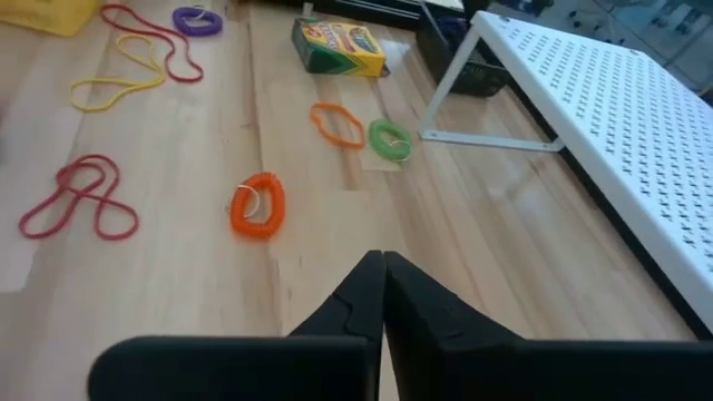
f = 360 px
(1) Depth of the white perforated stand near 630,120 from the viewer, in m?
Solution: 0.254
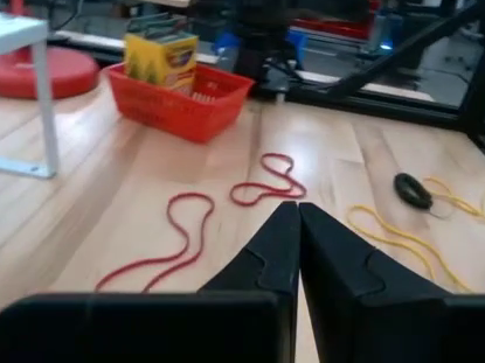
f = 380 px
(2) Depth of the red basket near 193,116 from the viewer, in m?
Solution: 0.423
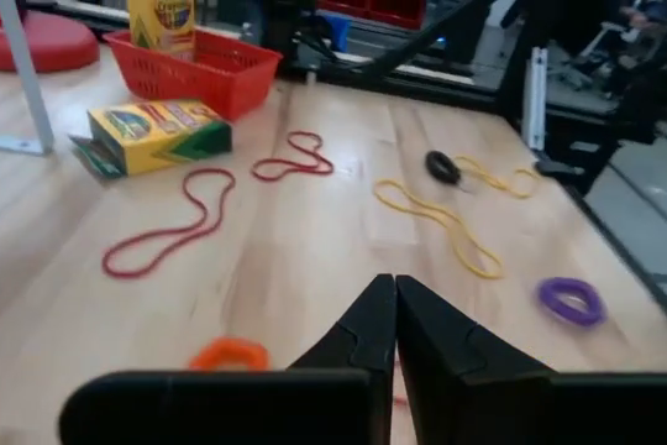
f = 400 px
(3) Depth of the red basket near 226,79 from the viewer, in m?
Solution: 0.392
